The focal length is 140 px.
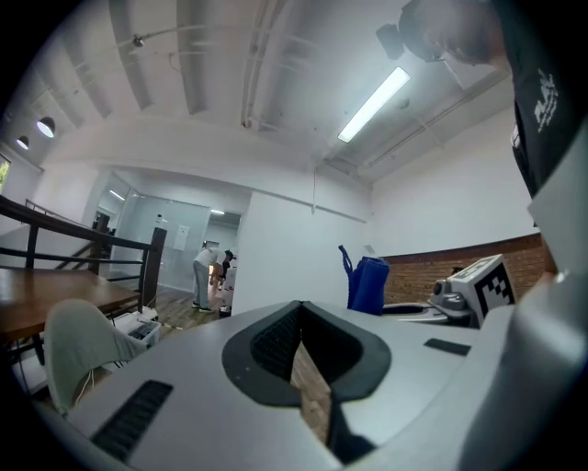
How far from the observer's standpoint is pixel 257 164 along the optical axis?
2.108 m

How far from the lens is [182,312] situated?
68.68 inches

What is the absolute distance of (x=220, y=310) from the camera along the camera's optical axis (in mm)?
1735

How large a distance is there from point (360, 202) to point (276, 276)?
86.67 inches

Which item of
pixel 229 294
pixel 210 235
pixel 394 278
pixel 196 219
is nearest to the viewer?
pixel 394 278

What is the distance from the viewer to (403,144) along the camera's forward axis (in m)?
1.824

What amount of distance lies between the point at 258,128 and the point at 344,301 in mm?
3507

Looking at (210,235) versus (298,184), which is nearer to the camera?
(298,184)

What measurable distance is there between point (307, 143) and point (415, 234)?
2.516 meters

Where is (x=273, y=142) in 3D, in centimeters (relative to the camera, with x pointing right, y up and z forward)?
(-43.1, 171.4, 229.8)

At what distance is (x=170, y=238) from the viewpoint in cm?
299.4

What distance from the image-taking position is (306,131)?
217.1cm

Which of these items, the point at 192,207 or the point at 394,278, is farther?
the point at 192,207

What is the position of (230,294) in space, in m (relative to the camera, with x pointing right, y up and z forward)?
(-1.300, -1.193, 2.451)

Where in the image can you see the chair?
(78, 343)

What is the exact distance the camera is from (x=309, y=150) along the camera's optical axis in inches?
100.49

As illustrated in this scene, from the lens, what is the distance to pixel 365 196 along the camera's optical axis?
2811 millimetres

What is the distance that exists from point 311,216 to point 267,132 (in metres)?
1.841
